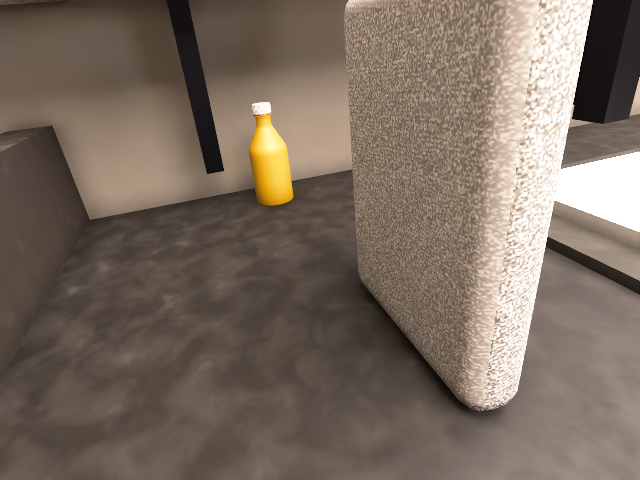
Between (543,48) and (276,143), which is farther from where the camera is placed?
(276,143)

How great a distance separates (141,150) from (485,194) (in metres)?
0.687

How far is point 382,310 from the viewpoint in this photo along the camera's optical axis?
0.415m

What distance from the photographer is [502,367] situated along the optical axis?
0.857 ft

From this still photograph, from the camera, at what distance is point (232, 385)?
34.1 cm

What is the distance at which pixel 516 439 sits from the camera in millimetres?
272

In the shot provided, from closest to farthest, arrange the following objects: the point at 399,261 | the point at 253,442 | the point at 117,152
the point at 253,442
the point at 399,261
the point at 117,152

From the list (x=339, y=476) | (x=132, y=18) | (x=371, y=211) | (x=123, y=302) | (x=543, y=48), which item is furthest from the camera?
(x=132, y=18)

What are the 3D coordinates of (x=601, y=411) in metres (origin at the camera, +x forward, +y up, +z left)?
(0.285, -0.127, -0.209)

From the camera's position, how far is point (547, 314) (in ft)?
1.262

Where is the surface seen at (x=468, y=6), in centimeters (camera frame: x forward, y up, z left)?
(19.1, 11.6, -7.4)

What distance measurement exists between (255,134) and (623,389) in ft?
1.962

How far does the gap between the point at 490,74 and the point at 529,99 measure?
0.022 metres

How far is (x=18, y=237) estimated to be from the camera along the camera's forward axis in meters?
0.470

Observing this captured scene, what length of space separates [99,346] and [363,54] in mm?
387

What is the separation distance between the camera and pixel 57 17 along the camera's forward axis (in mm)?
612

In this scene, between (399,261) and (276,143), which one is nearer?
(399,261)

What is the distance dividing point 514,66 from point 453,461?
0.246m

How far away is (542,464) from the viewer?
0.836 ft

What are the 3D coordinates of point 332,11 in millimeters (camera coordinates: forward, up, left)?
(735, 437, -24)

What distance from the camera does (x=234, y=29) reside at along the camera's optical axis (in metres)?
0.696

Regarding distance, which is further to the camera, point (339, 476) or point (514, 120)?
point (339, 476)

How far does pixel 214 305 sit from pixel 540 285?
37.1cm
